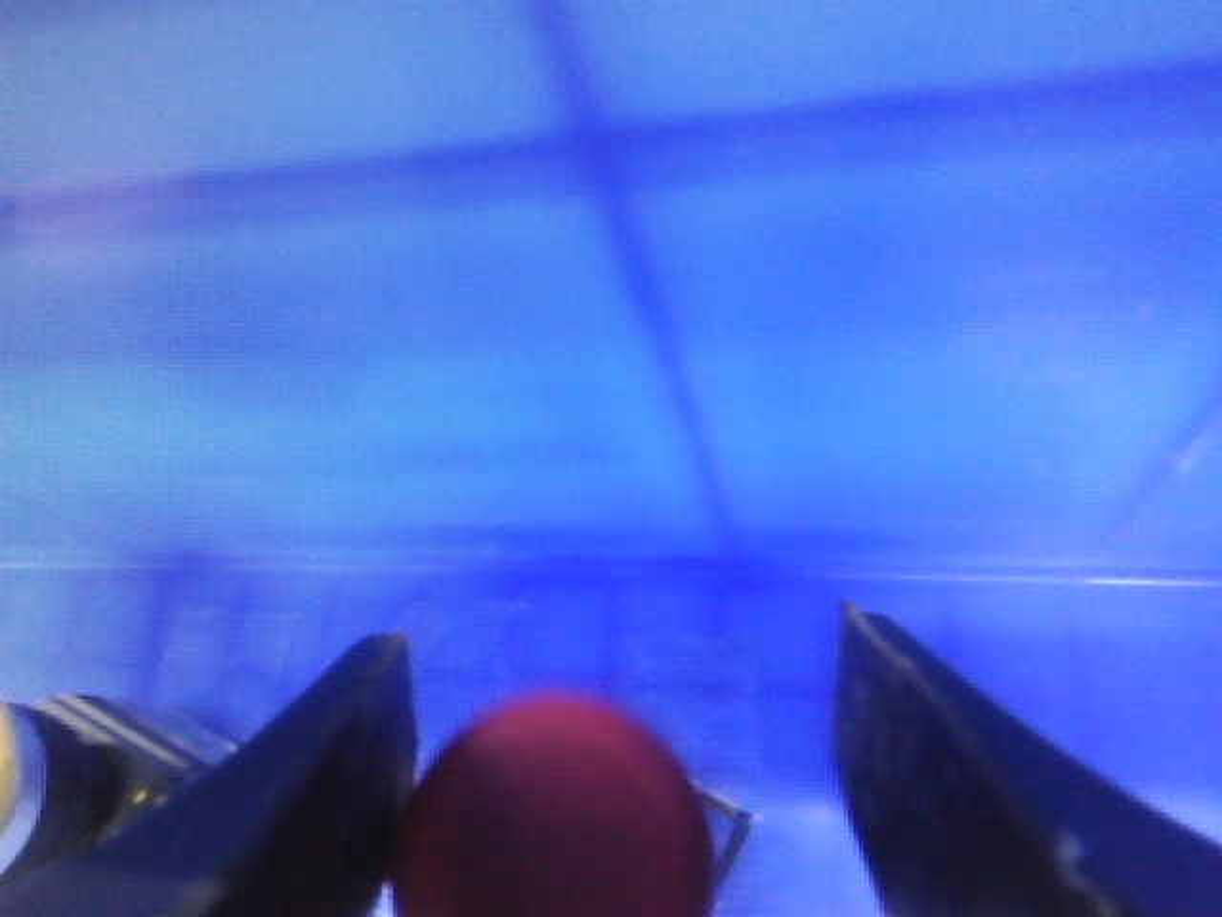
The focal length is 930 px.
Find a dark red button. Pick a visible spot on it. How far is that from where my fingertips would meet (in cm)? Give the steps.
Where the fingertips would meet: at (624, 692), depth ≈ 11.7 cm
Dark red button: at (554, 801), depth ≈ 10.0 cm
Forward = object depth - fingertip depth = 10.0 - 11.7 = -1.7 cm
Right of the fingertips ≈ -0.8 cm
Down from the fingertips ≈ 0.7 cm
Straight-line distance = √(forward² + right² + down²) = √((-1.7)² + (-0.8)² + 0.7²) = 2.0 cm
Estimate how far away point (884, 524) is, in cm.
17.2
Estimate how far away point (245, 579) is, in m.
0.220
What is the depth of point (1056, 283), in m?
0.104
